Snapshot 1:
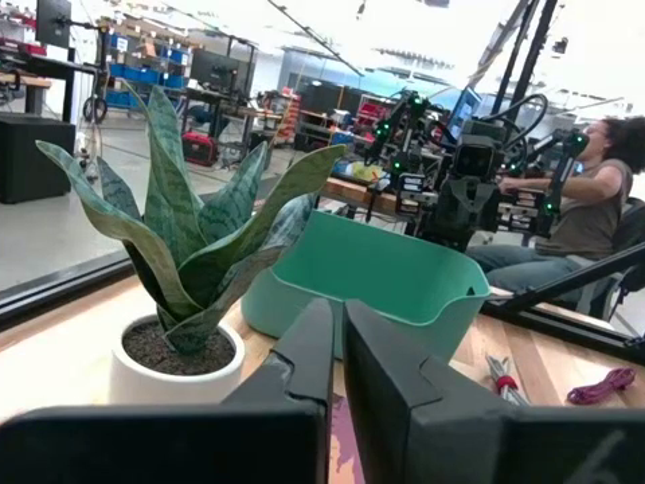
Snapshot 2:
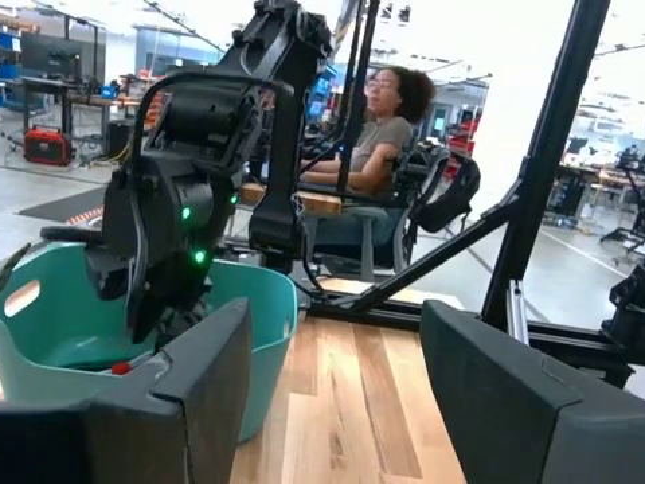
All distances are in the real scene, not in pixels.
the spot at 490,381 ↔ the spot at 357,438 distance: 411 mm
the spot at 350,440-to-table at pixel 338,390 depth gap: 77 mm
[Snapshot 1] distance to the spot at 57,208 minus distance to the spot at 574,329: 2352 mm
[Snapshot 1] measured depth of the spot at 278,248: 281 mm
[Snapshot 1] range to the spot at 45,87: 3433 mm
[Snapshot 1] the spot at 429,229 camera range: 718 mm
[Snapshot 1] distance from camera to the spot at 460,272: 572 mm
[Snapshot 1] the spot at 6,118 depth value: 2808 mm
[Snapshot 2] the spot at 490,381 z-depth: 76 mm
